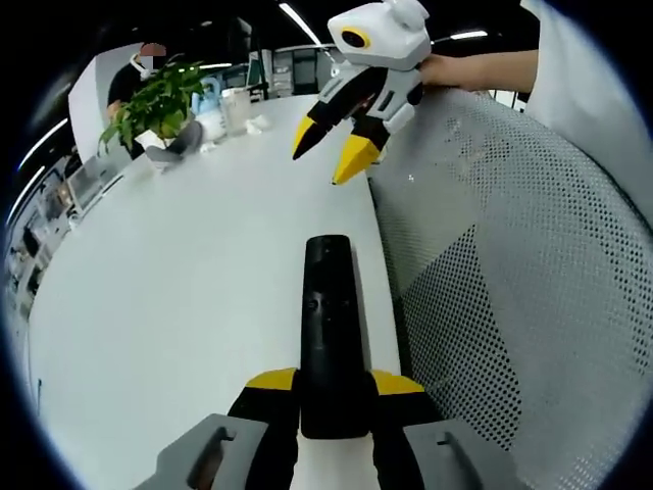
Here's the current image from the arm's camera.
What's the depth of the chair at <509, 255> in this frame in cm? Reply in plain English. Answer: In camera coordinates, the chair at <509, 255> has a depth of 13.2 centimetres.
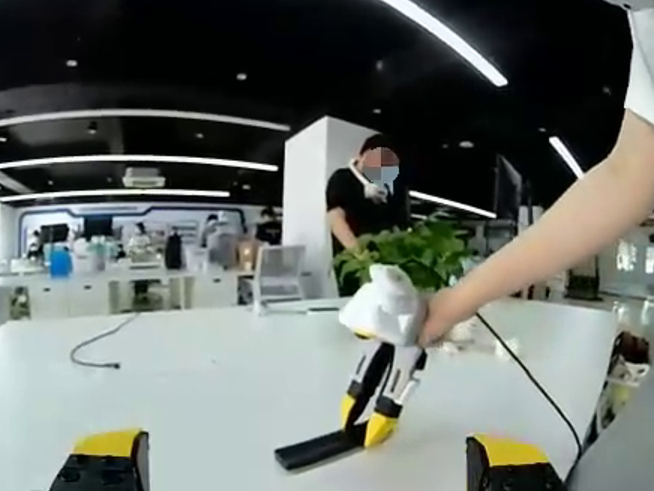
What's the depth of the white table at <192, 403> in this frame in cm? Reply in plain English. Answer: In camera coordinates, the white table at <192, 403> has a depth of 38.6 centimetres.
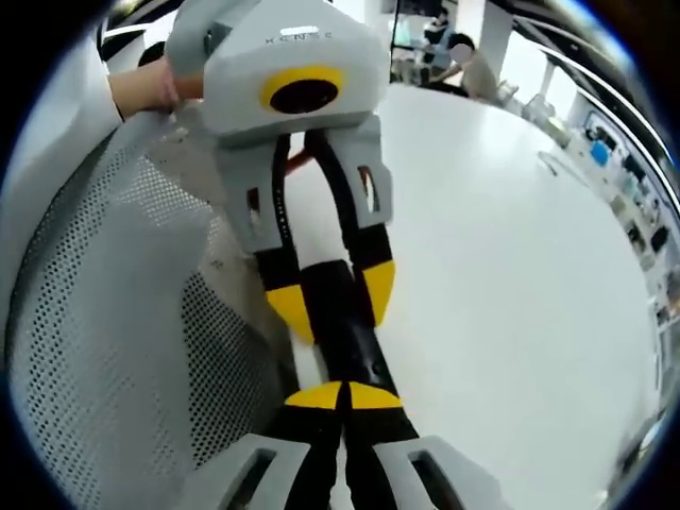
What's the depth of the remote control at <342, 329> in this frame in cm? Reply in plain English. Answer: In camera coordinates, the remote control at <342, 329> has a depth of 12.8 centimetres.
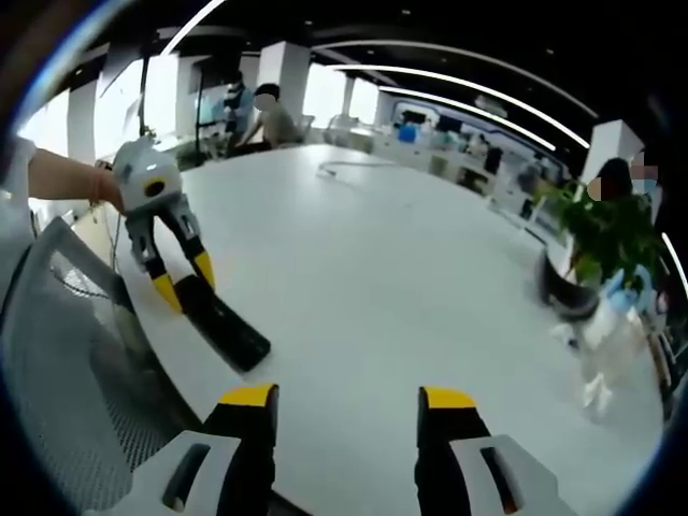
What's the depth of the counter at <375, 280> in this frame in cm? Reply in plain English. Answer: In camera coordinates, the counter at <375, 280> has a depth of 30.0 centimetres.
